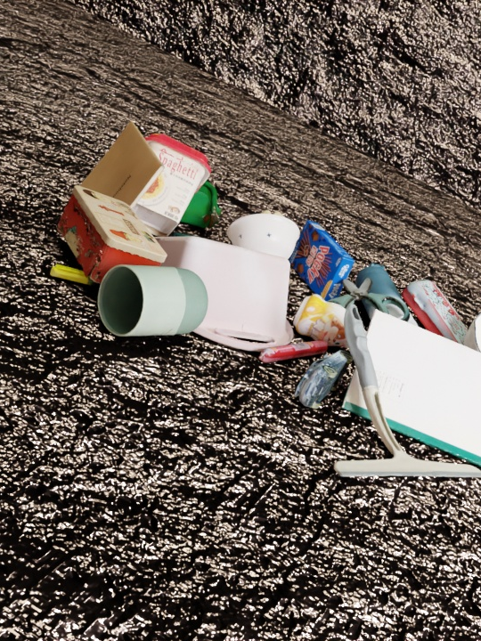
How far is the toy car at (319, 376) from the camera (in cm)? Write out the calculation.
Edge pixels: (340, 350), (305, 407)
Real span ≈ 8.2 cm
Span in pixels = √((340 − 305)² + (407 − 350)²) = 67 px
Focal length ≈ 820 px
Distance = focal length × real span ÷ span in pixels = 820 × 8.2 ÷ 67 = 100.4 cm
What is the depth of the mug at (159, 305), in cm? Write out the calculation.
Edge pixels: (97, 300), (208, 300)
Real span ≈ 13.1 cm
Span in pixels = 208 − 97 = 111 px
Distance = focal length × real span ÷ span in pixels = 820 × 13.1 ÷ 111 = 96.8 cm
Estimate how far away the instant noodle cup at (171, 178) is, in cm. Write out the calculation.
Edge pixels: (195, 149), (153, 234)
Real span ≈ 14.6 cm
Span in pixels = √((195 − 153)² + (234 − 149)²) = 95 px
Distance = focal length × real span ÷ span in pixels = 820 × 14.6 ÷ 95 = 126.0 cm
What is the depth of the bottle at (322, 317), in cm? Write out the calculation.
Edge pixels: (292, 321), (346, 341)
Real span ≈ 8.3 cm
Span in pixels = √((346 − 292)² + (341 − 321)²) = 58 px
Distance = focal length × real span ÷ span in pixels = 820 × 8.3 ÷ 58 = 117.3 cm
